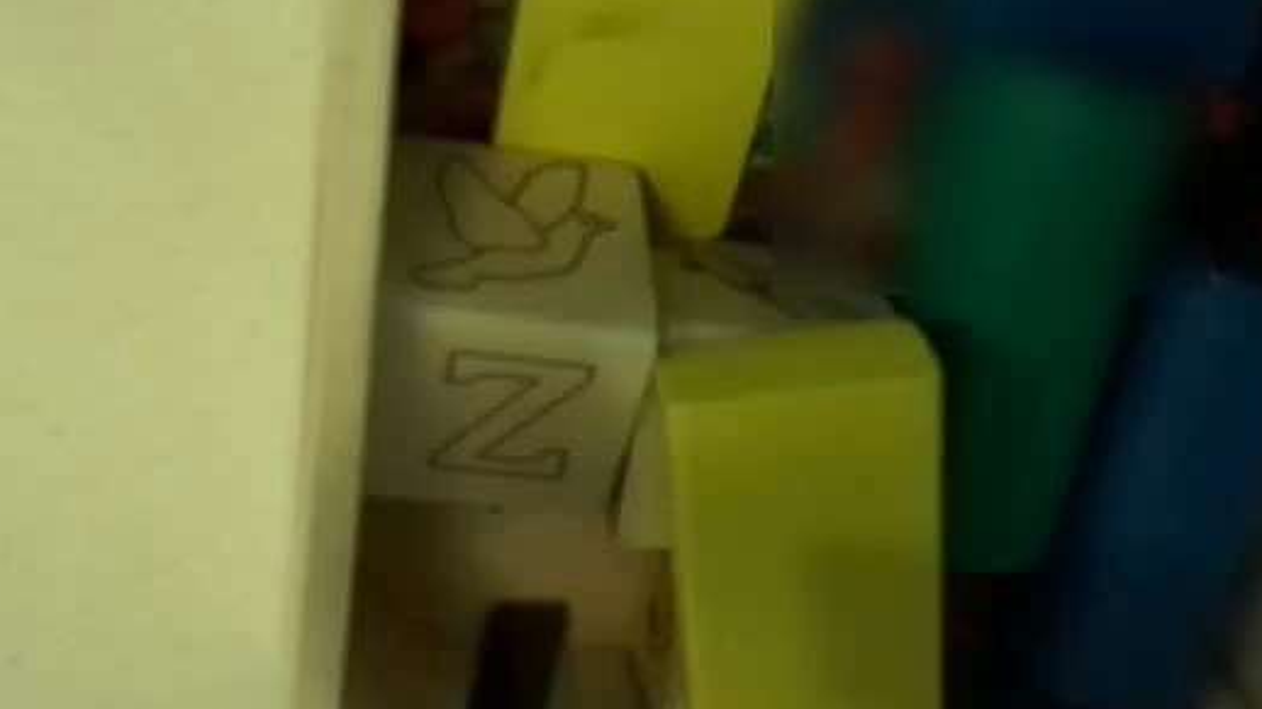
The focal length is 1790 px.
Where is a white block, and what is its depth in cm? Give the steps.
Pixel: (520, 276)
Edges: (501, 503), (530, 153)
Size in pixels = √((530 - 501)² + (503 - 153)²) = 351 px
Real size ≈ 4.0 cm
Distance from the camera = focal length · real size / size in pixels = 1790 · 4.0 / 351 = 20.4 cm
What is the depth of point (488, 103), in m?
0.208
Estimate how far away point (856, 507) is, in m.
0.193
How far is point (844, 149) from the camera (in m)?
0.219
